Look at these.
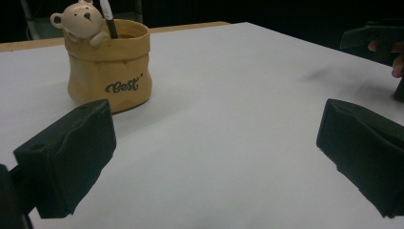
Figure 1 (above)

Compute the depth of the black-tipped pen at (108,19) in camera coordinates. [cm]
Depth: 15.5 cm.
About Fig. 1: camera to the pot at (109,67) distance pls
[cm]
About 18.3 cm.
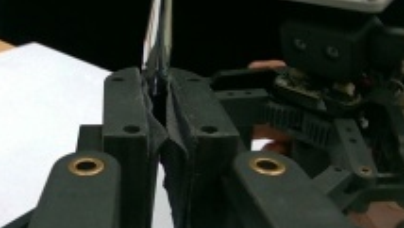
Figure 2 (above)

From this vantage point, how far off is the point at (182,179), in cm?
Close to 8.8 cm.
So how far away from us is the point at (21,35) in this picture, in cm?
I'd estimate 126.0 cm.
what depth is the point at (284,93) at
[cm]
The depth is 25.0 cm.
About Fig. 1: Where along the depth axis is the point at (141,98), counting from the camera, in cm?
That's 22.7 cm.
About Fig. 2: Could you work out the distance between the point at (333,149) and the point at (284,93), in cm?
Roughly 4.8 cm.
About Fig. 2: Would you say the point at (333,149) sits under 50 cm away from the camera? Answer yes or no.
Yes
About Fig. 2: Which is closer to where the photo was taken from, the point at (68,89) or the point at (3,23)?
The nearer one is the point at (68,89).
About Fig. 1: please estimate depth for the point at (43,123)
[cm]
The point at (43,123) sits about 19.1 cm away.
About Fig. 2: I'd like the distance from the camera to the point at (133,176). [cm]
Roughly 8.3 cm from the viewpoint.
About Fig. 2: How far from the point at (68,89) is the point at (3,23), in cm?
Just about 94.7 cm.
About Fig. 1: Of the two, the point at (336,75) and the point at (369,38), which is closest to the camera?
Looks like the point at (369,38).
